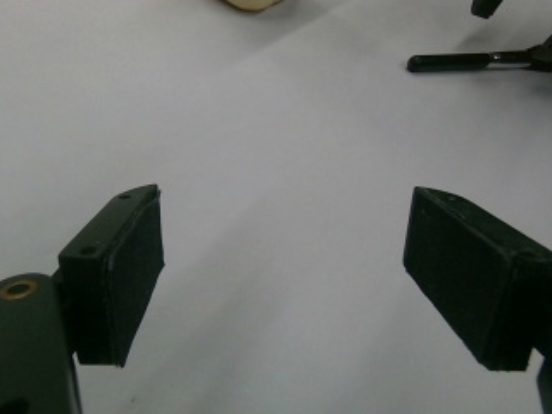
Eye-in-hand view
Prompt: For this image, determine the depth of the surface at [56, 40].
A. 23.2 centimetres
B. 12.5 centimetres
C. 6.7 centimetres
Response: A

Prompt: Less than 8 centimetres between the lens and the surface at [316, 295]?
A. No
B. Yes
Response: A

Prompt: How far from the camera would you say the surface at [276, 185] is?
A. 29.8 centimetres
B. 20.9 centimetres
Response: B

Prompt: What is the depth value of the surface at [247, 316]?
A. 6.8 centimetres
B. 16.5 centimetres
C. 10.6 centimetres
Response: B

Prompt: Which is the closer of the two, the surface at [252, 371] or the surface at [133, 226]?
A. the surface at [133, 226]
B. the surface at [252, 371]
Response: A

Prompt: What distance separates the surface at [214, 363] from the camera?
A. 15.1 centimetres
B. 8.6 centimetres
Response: A

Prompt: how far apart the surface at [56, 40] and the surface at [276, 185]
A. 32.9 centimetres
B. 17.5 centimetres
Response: B

